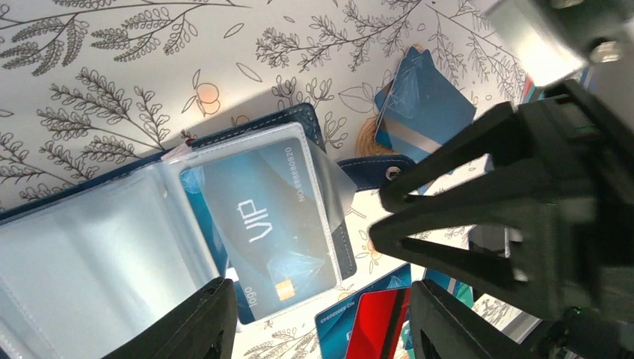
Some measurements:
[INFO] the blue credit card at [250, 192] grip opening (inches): 2.1
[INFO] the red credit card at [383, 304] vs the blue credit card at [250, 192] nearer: blue credit card
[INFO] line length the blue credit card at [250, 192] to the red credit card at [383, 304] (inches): 5.9
